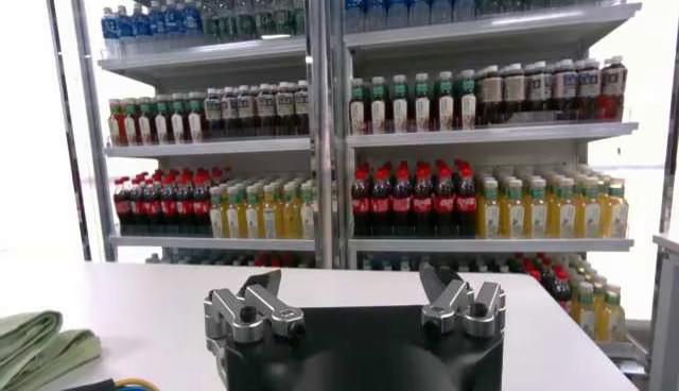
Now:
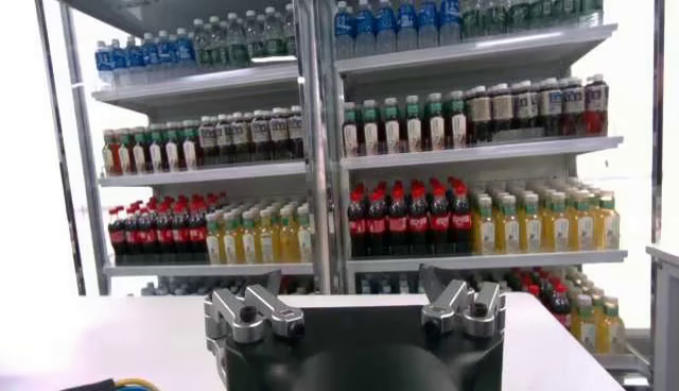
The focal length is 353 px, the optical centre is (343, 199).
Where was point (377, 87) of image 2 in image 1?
[386, 64]
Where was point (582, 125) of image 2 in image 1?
[597, 110]
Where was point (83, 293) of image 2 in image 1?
[88, 259]
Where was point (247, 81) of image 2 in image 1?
[255, 53]
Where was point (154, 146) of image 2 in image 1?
[159, 117]
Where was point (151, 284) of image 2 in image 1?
[155, 255]
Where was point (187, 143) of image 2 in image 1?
[192, 116]
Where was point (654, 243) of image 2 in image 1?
[662, 233]
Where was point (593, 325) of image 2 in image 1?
[593, 313]
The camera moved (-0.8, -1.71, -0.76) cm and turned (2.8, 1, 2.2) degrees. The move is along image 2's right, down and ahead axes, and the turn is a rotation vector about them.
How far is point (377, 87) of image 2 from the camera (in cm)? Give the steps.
In image 1: (386, 64)
Lens distortion: small
Without the rotation = (386, 64) rotated by (-2.8, -1, -2.2) degrees = (374, 82)
Parallax in y = 82 - 87 = -5 px, too small to triangulate
Estimated depth ~ 144.5 cm
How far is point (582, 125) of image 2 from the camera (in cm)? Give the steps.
In image 1: (597, 110)
Lens distortion: small
Without the rotation = (597, 110) rotated by (-2.8, -1, -2.2) degrees = (582, 120)
Parallax in y = 120 - 125 = -5 px, too small to triangulate
Estimated depth ~ 111.7 cm
